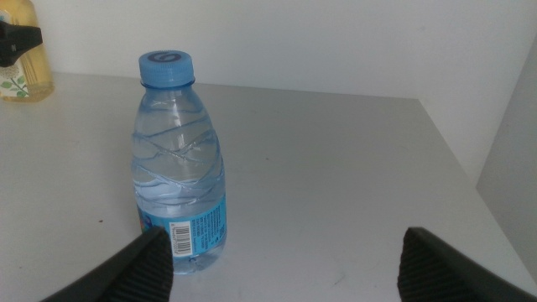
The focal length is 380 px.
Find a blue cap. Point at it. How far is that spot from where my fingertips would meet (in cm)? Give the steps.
Where the fingertips would meet: at (286, 255), depth ~ 11.9 cm
Blue cap: at (166, 70), depth ~ 21.4 cm
Ahead = object depth - fingertip depth = 21.4 - 11.9 = 9.5 cm
Right of the fingertips ~ -6.2 cm
Down from the fingertips ~ -7.8 cm
Distance = sqrt(ahead**2 + right**2 + down**2) = sqrt(9.5**2 + (-6.2)**2 + (-7.8)**2) = 13.8 cm
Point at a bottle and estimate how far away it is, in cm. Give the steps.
Position in the image: (178, 164)
Edges: (131, 164), (222, 160)
Apparent size = sqrt((222 - 131)**2 + (164 - 160)**2) = 91 px
True size ~ 6.1 cm
Distance from the camera = focal length * true size / apparent size = 380 * 6.1 / 91 = 25.5 cm
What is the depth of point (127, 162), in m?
0.432
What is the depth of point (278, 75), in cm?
63.2
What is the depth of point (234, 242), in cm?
33.0
